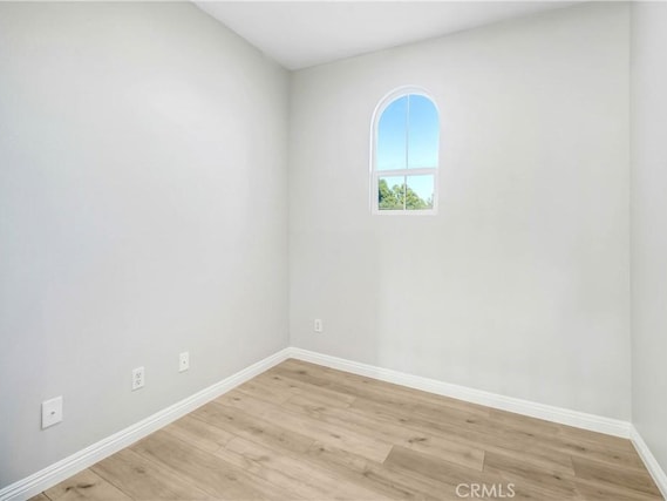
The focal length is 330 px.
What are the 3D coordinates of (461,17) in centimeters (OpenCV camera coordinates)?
(89, -161, 227)

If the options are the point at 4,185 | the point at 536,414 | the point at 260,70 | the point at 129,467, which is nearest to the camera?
the point at 4,185

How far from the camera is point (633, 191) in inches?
76.3

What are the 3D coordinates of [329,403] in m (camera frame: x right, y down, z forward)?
(-0.02, 1.12, 2.42)

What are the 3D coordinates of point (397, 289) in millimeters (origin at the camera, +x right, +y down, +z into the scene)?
(538, 322, 2729)

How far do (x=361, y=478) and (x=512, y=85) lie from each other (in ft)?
8.62

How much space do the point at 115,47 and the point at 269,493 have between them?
2437mm

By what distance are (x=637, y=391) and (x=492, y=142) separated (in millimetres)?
1774

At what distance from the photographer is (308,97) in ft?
10.1

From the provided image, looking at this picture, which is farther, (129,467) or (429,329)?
(429,329)

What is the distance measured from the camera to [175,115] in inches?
84.5

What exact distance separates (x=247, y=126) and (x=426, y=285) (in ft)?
6.39

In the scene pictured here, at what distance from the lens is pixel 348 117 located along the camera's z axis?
9.50 ft

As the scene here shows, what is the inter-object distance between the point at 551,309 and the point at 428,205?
3.68 ft

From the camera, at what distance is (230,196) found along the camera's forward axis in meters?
2.58

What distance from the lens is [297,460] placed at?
180cm

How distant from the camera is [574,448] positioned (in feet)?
6.24

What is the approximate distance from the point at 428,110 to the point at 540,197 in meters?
1.09

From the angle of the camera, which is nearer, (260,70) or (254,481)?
(254,481)

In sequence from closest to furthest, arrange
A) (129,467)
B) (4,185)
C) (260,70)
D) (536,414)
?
(4,185)
(129,467)
(536,414)
(260,70)

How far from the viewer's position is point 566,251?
2.14 m

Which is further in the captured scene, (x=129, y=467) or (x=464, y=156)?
(x=464, y=156)

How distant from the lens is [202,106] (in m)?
2.33
